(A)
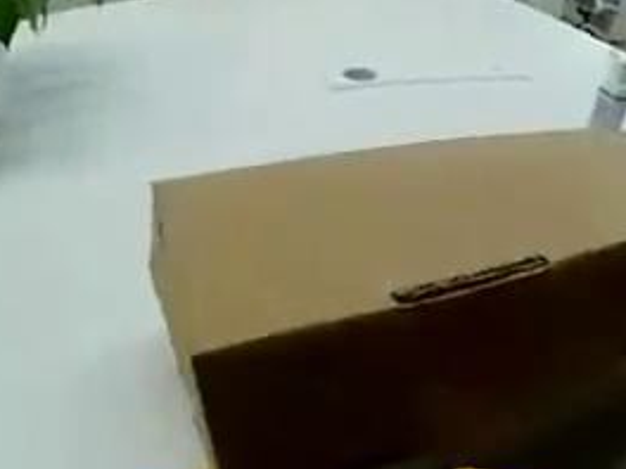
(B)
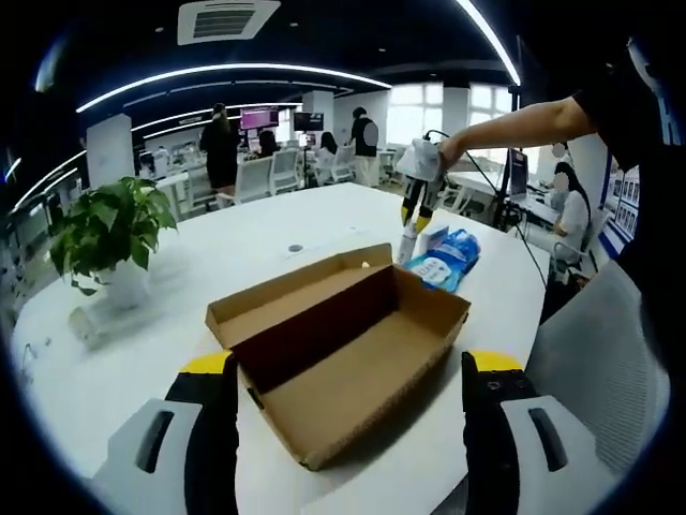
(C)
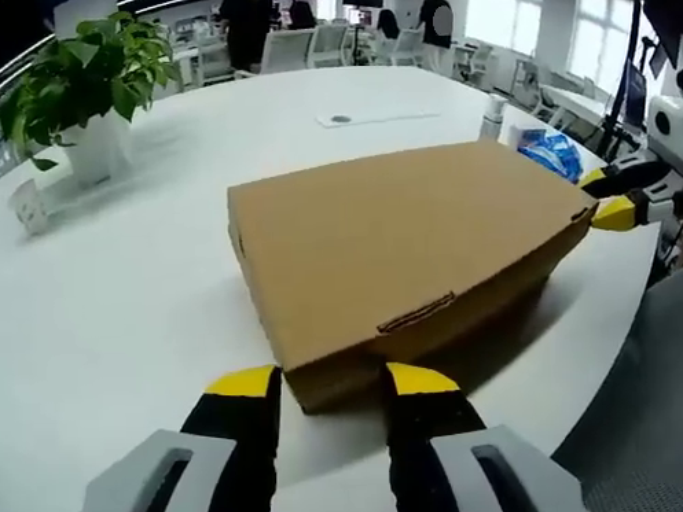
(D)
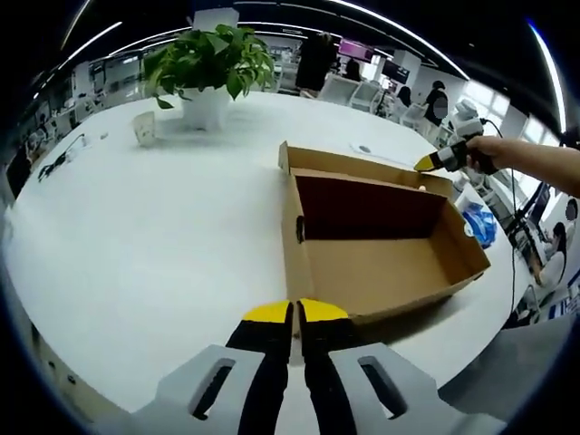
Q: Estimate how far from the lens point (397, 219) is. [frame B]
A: Approximately 82.0 centimeters.
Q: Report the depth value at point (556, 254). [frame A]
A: 10.8 centimeters, roughly.
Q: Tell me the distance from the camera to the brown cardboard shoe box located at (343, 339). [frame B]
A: Around 33.9 centimeters.
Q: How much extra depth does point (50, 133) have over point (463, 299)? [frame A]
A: 35.7 centimeters.
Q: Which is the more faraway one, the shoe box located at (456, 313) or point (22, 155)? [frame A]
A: The farther one is point (22, 155).
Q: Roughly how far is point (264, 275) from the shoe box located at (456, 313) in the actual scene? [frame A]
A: It's about 4.2 centimeters.
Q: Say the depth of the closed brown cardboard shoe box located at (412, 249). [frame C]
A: 14.2 centimeters.
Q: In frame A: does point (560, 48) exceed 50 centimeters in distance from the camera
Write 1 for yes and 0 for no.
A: 1
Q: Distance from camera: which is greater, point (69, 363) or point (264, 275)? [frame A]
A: Point (69, 363), it's more distant.
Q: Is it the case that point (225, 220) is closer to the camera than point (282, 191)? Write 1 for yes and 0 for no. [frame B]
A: 1
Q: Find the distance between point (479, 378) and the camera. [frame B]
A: I'd estimate 7.5 centimeters.
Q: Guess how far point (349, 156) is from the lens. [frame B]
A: The depth is 326.6 centimeters.
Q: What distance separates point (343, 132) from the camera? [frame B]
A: 626.7 centimeters or so.
